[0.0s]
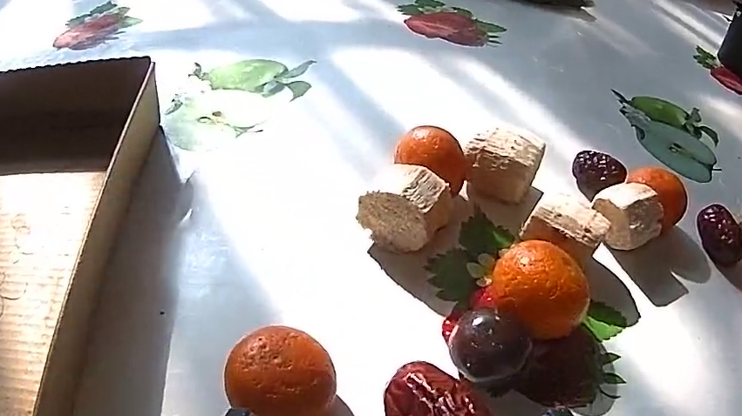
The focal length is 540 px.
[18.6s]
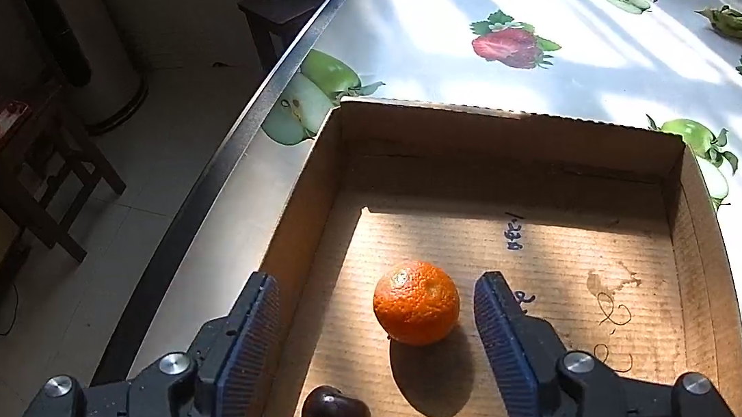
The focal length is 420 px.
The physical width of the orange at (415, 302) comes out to 0.035 m.
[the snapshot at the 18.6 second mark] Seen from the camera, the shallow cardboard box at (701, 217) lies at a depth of 0.165 m.
